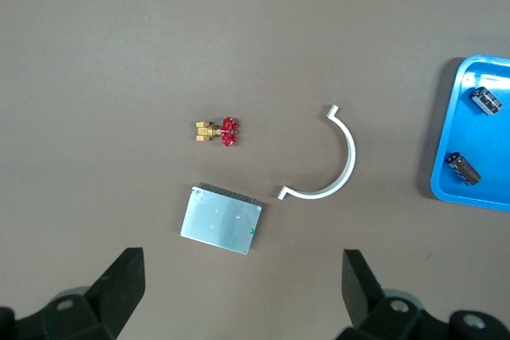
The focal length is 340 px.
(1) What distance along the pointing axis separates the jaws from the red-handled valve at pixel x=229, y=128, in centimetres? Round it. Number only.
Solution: 43
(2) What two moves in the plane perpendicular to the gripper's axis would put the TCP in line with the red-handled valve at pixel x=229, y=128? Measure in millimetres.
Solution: left by 50, up by 46
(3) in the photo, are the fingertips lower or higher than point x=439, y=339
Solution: higher
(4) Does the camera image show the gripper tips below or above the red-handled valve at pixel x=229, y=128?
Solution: below
